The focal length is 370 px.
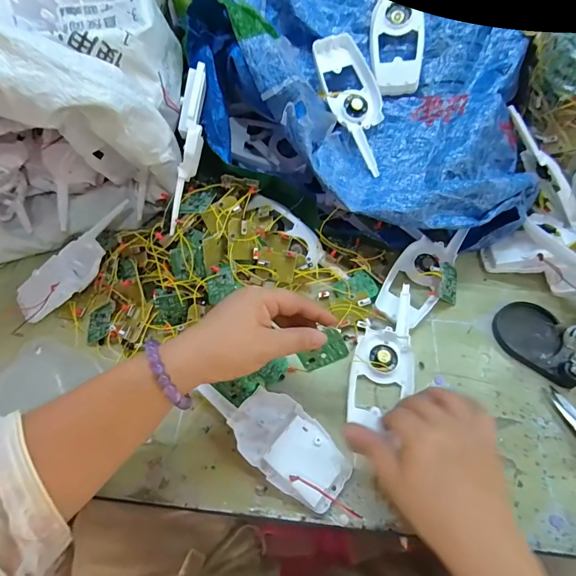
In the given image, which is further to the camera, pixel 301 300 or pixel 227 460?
pixel 227 460

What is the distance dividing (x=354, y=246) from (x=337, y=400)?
18.4 centimetres

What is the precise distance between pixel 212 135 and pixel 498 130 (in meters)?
0.30

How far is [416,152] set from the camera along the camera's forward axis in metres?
0.41

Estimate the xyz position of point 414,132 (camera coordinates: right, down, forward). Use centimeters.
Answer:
(14.3, -17.6, 42.2)

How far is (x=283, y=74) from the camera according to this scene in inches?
14.63

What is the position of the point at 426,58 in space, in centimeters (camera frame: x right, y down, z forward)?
(15.8, -26.4, 42.9)

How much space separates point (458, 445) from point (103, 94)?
1.205 ft

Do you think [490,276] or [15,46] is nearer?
[15,46]

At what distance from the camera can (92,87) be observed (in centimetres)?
28.8

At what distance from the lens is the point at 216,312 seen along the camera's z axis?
0.28 metres

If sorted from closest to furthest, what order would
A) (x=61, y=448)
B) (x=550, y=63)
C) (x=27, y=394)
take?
1. (x=61, y=448)
2. (x=27, y=394)
3. (x=550, y=63)

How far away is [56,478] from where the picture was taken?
259 millimetres

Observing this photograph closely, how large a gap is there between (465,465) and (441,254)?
9.58 inches

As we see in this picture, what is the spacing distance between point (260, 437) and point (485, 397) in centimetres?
21.9

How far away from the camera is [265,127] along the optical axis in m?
0.47

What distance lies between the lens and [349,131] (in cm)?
42.2

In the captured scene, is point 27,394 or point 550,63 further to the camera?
point 550,63

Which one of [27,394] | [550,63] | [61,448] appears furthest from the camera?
[550,63]

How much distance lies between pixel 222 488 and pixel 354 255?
0.27 metres

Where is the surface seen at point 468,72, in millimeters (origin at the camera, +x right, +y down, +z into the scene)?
(205, -244, 424)

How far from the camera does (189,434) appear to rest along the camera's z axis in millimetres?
353

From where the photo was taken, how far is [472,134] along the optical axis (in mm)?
389
